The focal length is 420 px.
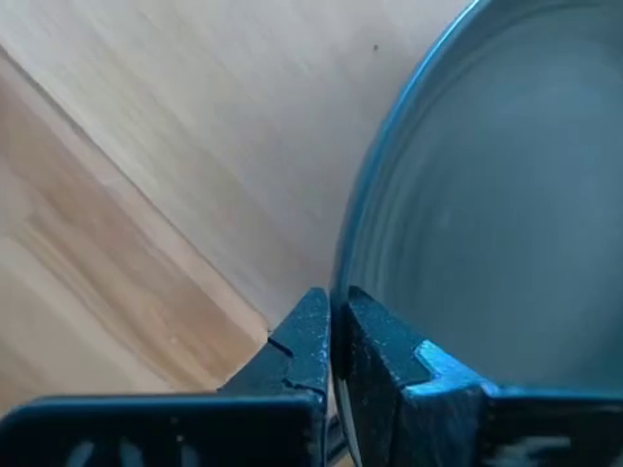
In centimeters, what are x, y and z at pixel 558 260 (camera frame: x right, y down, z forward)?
(8.1, 0.9, 14.0)

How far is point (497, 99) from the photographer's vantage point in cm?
12.0

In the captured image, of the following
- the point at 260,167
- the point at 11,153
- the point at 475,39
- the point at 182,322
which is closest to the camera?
the point at 475,39

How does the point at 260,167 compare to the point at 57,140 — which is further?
the point at 57,140

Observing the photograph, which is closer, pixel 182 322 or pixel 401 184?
pixel 401 184

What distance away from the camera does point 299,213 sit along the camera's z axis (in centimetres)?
14.2

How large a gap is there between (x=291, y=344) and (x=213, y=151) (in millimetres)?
78

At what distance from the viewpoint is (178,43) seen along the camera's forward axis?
0.394 ft

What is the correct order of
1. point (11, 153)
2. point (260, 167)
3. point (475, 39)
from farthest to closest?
point (11, 153)
point (260, 167)
point (475, 39)

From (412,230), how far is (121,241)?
0.209m

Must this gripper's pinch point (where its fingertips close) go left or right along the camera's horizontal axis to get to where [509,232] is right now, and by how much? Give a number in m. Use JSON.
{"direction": "right", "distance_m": 0.055}

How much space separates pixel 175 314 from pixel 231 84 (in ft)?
0.662

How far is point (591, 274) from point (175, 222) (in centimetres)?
13.9

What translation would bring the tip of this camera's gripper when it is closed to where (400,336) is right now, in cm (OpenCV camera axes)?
(0.9, 0.0, -3.3)

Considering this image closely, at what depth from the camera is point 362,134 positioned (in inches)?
5.57

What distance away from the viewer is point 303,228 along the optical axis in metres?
0.143

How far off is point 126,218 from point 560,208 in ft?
0.772

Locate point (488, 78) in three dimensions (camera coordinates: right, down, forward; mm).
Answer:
(48, -43, 117)

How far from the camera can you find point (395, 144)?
110 mm

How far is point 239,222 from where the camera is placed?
13.7 centimetres

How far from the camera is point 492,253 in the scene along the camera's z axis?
5.27 inches

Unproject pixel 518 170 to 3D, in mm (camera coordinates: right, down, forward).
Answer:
(62, -19, 129)

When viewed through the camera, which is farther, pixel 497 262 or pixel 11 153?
pixel 11 153

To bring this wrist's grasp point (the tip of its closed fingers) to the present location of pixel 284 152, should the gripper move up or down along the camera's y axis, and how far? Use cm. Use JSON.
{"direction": "up", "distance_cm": 4.5}

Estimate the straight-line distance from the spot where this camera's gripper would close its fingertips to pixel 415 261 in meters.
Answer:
0.031

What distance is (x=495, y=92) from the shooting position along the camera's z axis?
0.390 feet
